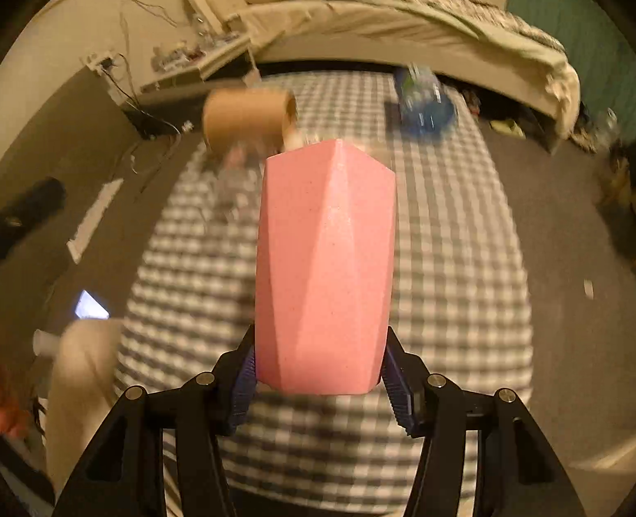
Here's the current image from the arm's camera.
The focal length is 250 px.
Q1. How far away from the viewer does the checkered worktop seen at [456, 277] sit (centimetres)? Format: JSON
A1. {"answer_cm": 19.2}

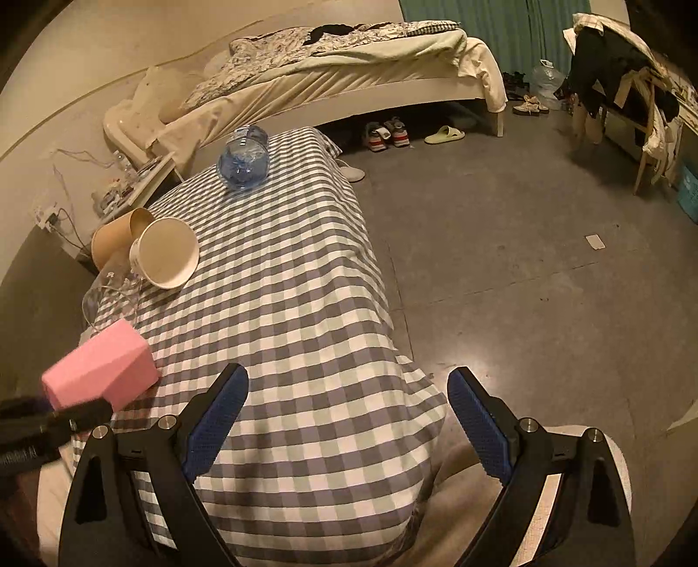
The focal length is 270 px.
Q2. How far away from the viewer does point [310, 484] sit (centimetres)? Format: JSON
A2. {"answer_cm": 11.6}

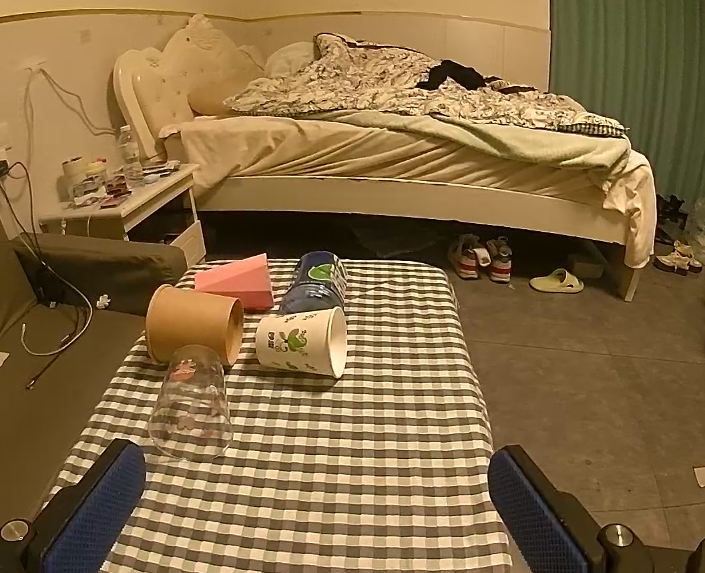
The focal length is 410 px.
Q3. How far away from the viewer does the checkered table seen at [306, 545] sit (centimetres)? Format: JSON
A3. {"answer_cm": 25.8}

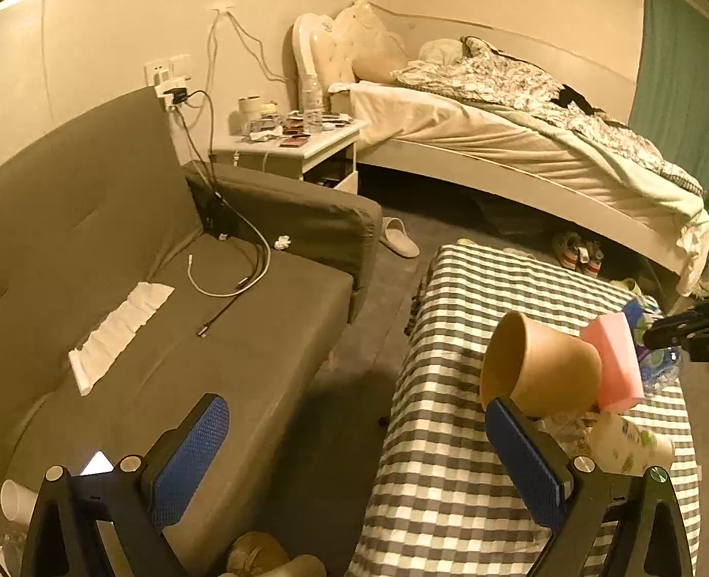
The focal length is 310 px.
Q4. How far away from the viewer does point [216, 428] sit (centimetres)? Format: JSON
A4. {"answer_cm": 9.6}

